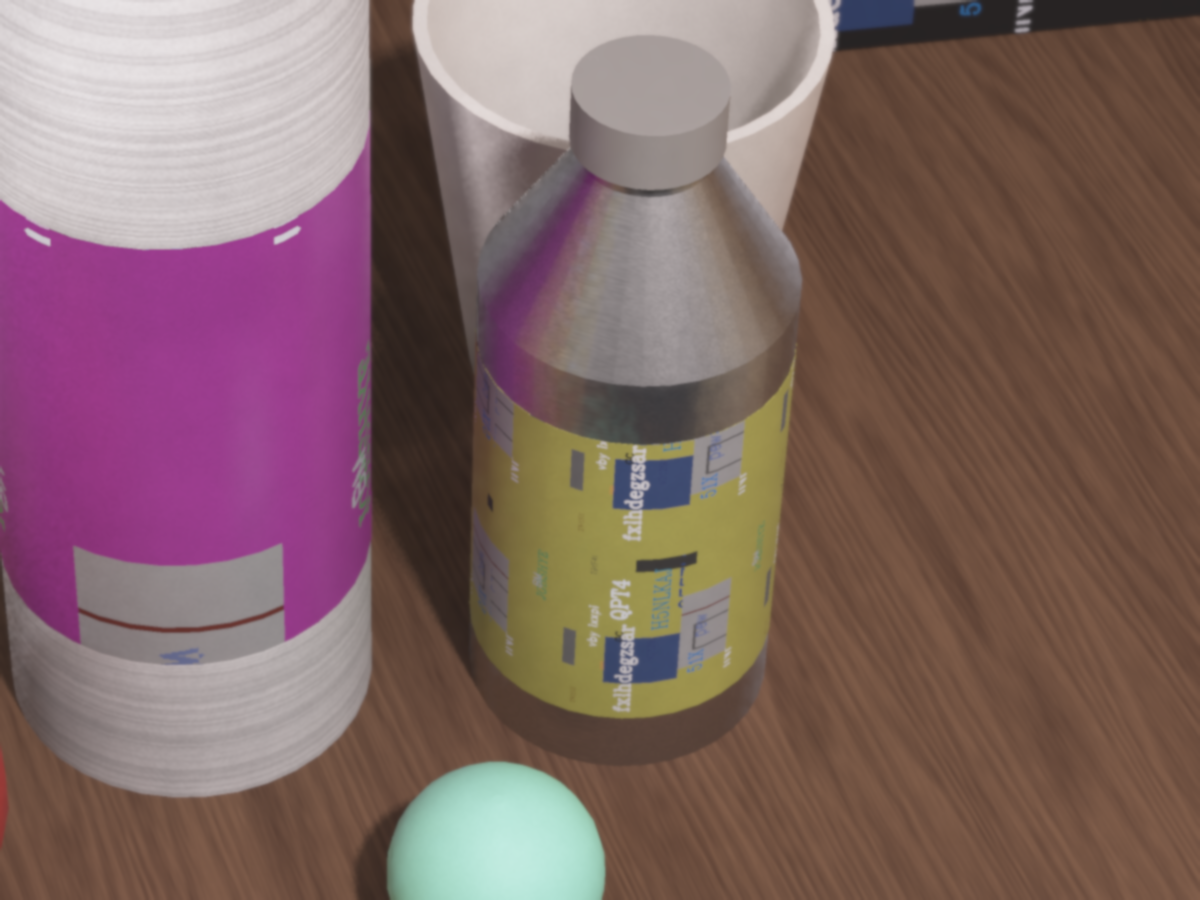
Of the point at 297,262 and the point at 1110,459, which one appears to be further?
the point at 1110,459

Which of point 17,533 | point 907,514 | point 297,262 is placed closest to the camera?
point 297,262

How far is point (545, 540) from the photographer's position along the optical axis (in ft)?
2.613

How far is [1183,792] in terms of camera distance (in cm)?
83.7

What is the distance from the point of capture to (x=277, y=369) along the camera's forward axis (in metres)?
0.751

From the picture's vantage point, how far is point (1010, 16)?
1013mm

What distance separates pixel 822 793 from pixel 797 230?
17.8 centimetres

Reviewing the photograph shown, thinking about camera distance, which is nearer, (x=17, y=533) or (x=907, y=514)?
(x=17, y=533)

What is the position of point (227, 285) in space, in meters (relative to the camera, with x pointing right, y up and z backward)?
(-0.068, 0.030, -0.731)

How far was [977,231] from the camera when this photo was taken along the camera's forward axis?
963 mm

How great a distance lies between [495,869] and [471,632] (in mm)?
92

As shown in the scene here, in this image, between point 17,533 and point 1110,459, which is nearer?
point 17,533

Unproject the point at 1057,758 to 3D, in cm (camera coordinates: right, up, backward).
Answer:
(9.6, -6.5, -84.3)

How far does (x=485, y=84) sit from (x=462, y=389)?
0.070m

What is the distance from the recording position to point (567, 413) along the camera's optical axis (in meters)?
0.770

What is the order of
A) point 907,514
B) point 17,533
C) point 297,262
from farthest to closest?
point 907,514
point 17,533
point 297,262

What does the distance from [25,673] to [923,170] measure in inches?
10.78

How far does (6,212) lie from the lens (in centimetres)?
73.0

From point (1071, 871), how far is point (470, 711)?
130 millimetres

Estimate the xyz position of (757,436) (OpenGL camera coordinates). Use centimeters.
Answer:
(3.1, 0.3, -78.5)

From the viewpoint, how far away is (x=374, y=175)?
3.181 ft

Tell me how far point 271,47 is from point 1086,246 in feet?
1.028

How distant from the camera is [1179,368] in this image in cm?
93.1
